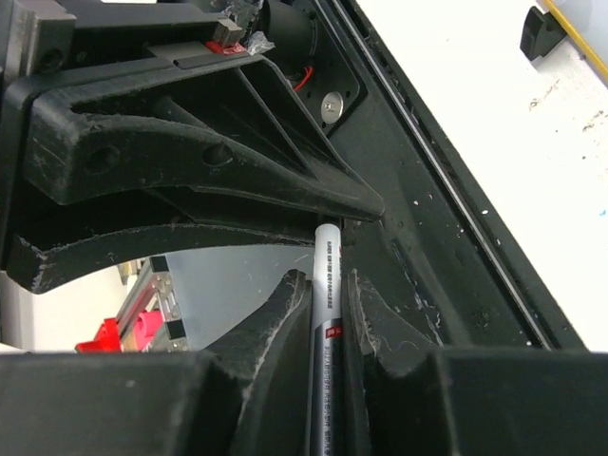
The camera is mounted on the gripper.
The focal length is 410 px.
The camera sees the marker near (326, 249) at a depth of 148 millimetres.
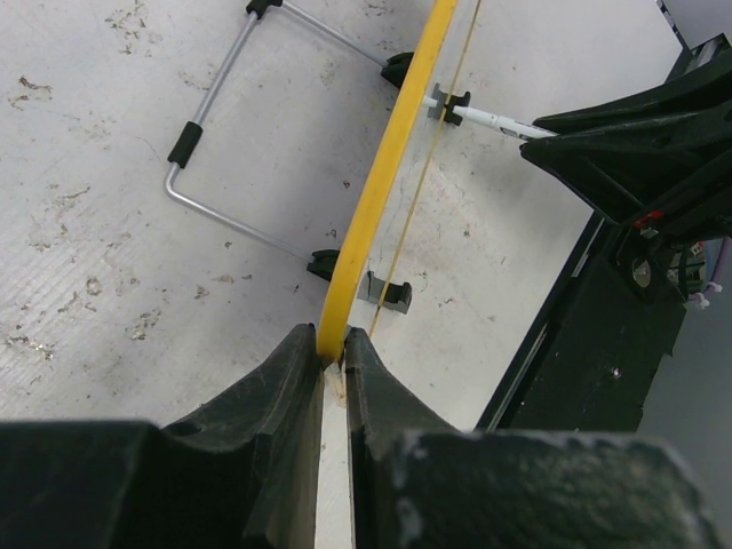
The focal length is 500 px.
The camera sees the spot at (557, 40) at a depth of 478 millimetres.
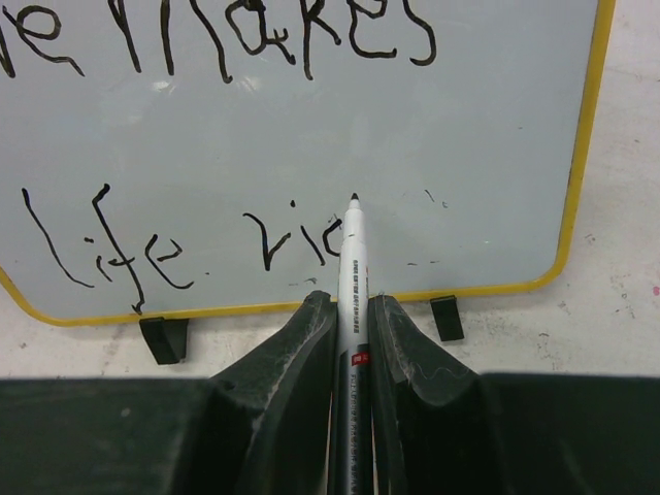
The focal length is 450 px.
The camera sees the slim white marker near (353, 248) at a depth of 155 millimetres.
